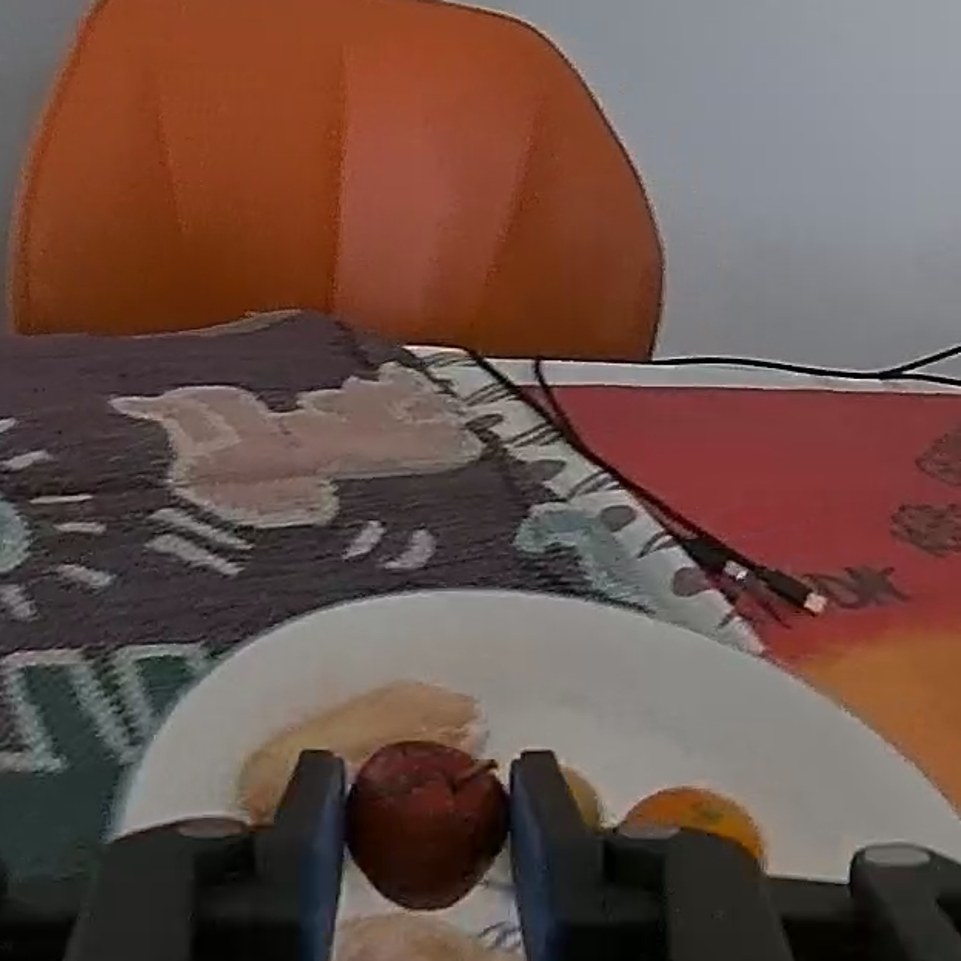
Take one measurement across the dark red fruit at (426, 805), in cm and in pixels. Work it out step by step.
True size ~ 2.0 cm
Edges: (426, 743), (426, 909)
Size in the image = 909 - 743 = 166 px
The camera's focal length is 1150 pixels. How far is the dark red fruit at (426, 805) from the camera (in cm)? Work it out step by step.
Distance from the camera = focal length * true size / size in the image = 1150 * 2.0 / 166 = 13.9 cm
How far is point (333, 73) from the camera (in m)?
0.778
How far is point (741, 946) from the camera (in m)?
0.081
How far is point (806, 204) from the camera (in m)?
1.022
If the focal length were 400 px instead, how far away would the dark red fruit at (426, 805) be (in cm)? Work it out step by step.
Distance from the camera = focal length * true size / size in the image = 400 * 2.0 / 166 = 4.8 cm
